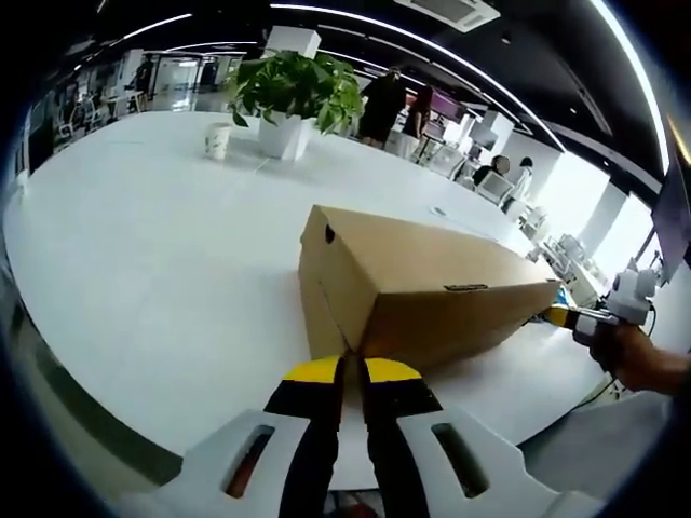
From this vantage point, how far off is pixel <514, 191>? Roughly is fine.
295 cm.
i need the depth for pixel <392, 377>
Roughly is fine.
9 cm.
From this vantage point, how far off is pixel <446, 385>? Roughly is fine.
21 cm.
What's the depth of pixel <308, 431> in this frame? Roughly is fine.
5 cm.
Looking at this photo, what's the depth of pixel <475, 262>? Roughly is fine.
16 cm.
